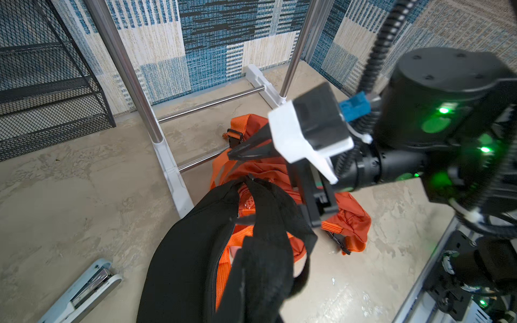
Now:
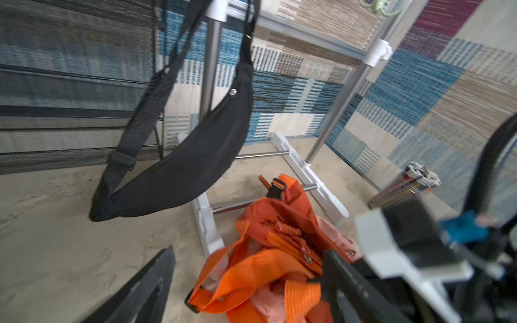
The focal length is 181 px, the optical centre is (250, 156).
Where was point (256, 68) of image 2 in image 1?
out of view
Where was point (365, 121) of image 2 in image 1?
[356, 28]
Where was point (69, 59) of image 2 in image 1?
out of view
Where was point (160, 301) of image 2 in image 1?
on the gripper
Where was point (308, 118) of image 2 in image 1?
[288, 38]
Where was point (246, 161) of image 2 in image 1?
[218, 107]
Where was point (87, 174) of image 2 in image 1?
[53, 155]
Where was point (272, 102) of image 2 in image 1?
[236, 29]
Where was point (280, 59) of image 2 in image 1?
out of view
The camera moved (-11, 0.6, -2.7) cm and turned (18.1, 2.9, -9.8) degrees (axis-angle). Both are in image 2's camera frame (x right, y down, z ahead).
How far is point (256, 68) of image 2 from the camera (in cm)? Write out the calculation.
In image 1: out of view, so can't triangulate
Depth by eye ≈ 56.4 cm
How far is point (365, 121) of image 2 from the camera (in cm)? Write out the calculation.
In image 1: (356, 28)
Lens distortion: small, but non-square pixels can throw off triangulation
Depth by eye ≈ 80.3 cm
